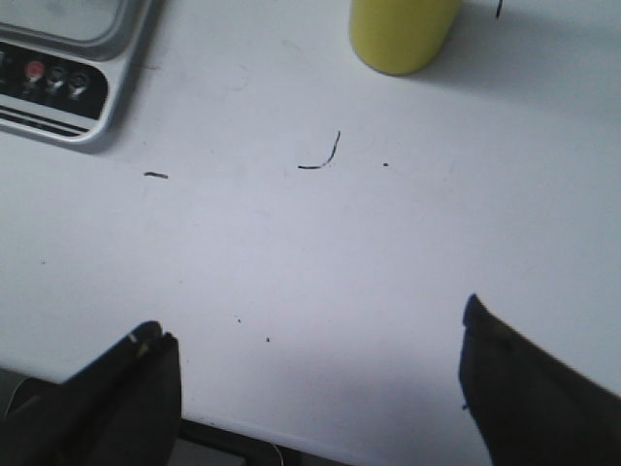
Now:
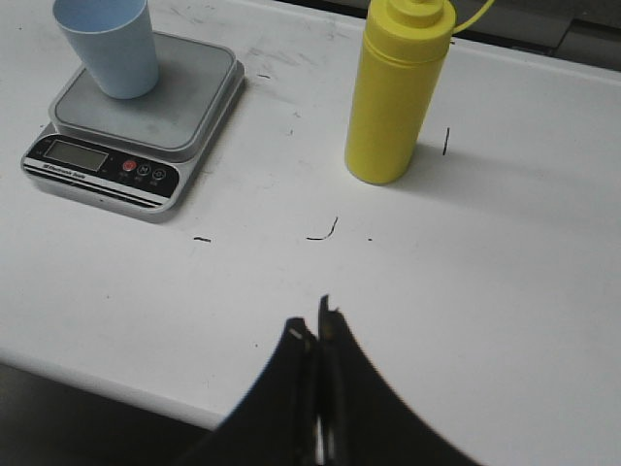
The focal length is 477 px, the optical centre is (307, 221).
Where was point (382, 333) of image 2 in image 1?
[401, 297]
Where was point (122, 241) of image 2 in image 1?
[47, 182]
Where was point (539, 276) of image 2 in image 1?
[619, 206]
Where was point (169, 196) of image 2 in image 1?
[97, 117]
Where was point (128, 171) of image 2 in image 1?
[35, 79]
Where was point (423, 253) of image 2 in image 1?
[460, 180]
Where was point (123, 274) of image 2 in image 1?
[55, 231]
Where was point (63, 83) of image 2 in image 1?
out of view
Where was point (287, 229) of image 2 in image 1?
[271, 153]
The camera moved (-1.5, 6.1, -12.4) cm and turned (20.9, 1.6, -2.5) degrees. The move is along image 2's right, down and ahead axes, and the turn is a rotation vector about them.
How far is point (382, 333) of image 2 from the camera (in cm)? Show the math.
Match in image 1: (401, 297)
Lens distortion: small
With the camera's turn undone = (401, 297) rotated by (-20.9, -1.6, 2.5) degrees = (391, 499)
Parallax in y = 499 - 333 = 166 px
Pixels from centre = 499 - 221 = 278 px
Depth = (focal length * move down - pixels from centre * move ahead) / parallax = (477 * 6.1 - 278 * (-12.4)) / 166 = (2909.7 - (-3447.2)) / 166 = 6356.9 / 166 = 38.3 cm
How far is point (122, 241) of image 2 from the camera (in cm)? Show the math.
Match in image 1: (47, 182)
Lens distortion: small
With the camera's turn undone = (47, 182) rotated by (-20.9, -1.6, 2.5) degrees = (18, 348)
Parallax in y = 348 - 241 = 107 px
Pixels from centre = 348 - 221 = 127 px
Depth = (focal length * move down - pixels from centre * move ahead) / parallax = (477 * 6.1 - 127 * (-12.4)) / 107 = (2909.7 - (-1574.8)) / 107 = 4484.5 / 107 = 41.9 cm
